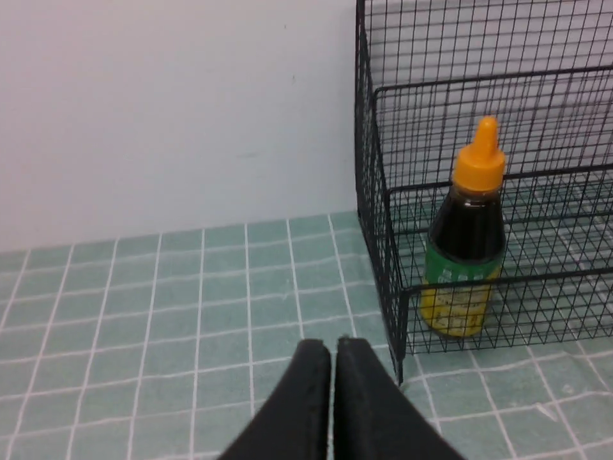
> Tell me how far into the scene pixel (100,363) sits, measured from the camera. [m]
That's 0.506 meters.
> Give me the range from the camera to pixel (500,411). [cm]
It's roughly 44.0 centimeters from the lens.
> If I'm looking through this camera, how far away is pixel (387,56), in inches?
Its depth is about 21.3 inches.
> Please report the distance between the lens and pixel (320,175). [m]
Depth: 0.617 meters.
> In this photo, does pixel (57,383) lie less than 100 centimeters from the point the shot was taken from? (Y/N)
Y
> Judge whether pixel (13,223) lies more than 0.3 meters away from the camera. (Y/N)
Y
